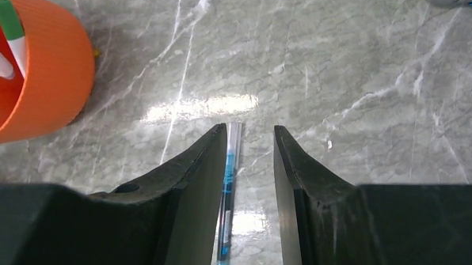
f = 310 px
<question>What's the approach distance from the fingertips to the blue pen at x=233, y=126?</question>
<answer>Approximately 0.085 meters</answer>
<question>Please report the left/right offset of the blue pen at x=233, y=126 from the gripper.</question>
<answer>Left 0.020 meters</answer>
